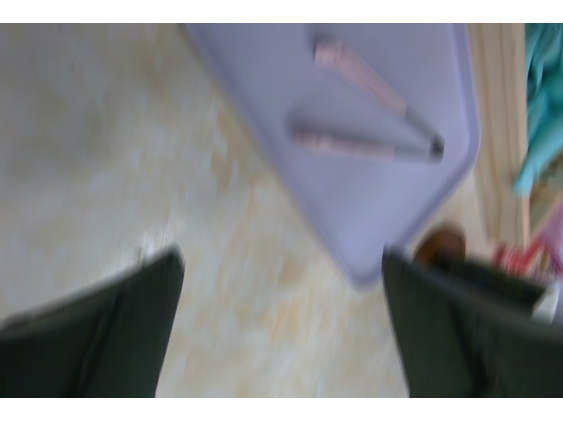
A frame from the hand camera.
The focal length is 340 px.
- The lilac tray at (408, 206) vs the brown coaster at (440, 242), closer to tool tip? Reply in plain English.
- The lilac tray — that one's closer.
